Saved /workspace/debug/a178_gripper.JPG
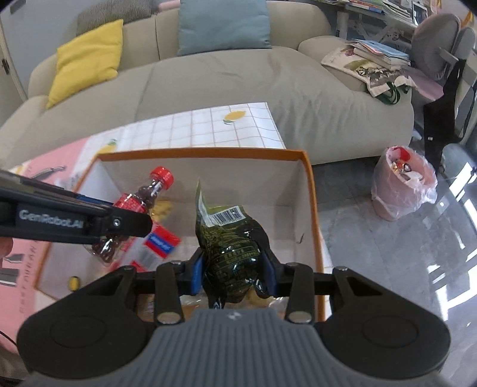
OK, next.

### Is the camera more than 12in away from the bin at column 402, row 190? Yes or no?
Yes

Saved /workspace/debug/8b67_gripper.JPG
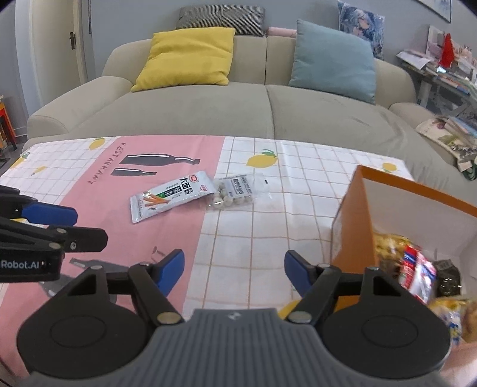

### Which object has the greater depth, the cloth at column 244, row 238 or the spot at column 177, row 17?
The spot at column 177, row 17

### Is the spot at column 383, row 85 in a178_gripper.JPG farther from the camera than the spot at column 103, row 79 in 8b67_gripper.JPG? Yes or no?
No

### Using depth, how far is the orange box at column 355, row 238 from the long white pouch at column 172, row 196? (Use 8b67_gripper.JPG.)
10.3in

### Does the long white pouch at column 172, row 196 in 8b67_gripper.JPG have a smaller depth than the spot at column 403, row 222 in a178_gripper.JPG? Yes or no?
Yes

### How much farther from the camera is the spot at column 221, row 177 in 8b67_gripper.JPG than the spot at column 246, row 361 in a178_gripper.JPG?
14.2in

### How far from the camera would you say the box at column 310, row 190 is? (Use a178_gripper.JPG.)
8.8in

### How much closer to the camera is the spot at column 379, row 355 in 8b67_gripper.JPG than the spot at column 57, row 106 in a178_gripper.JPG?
28.0in

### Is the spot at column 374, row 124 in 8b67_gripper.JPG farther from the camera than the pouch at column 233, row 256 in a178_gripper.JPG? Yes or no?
Yes

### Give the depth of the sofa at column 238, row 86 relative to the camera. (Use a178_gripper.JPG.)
23.7in

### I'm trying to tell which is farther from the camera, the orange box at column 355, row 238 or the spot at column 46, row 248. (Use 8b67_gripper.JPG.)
The orange box at column 355, row 238

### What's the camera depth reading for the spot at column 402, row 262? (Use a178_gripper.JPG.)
25.6in

